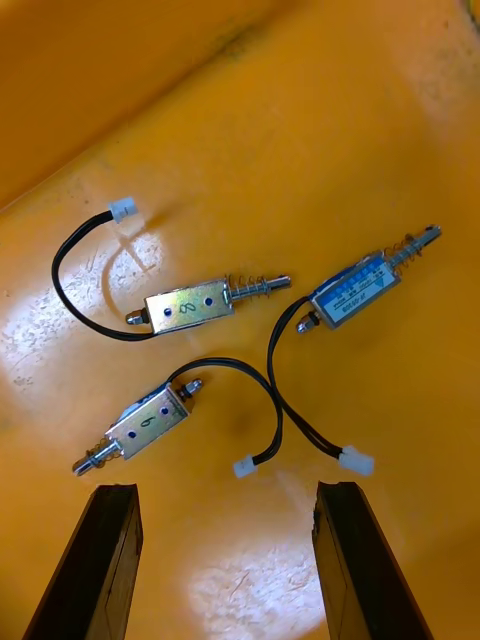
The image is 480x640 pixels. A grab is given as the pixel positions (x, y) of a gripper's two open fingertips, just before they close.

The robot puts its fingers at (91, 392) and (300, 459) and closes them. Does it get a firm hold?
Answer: Yes

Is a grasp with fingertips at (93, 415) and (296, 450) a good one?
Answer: Yes

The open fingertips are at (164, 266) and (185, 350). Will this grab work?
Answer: Yes

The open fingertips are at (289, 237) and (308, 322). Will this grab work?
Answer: No

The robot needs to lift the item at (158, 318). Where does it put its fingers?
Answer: [[209, 250], [233, 342]]

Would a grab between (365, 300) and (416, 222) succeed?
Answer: No

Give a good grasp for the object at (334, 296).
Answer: [[336, 235], [391, 315]]

